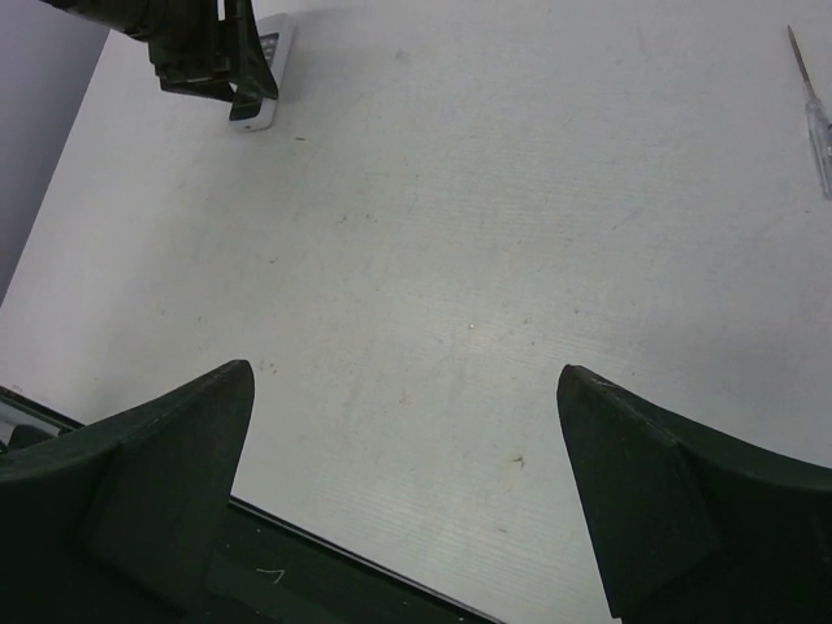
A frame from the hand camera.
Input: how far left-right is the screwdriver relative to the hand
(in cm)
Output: Right 27.6 cm
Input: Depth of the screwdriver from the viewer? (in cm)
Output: 33.8 cm
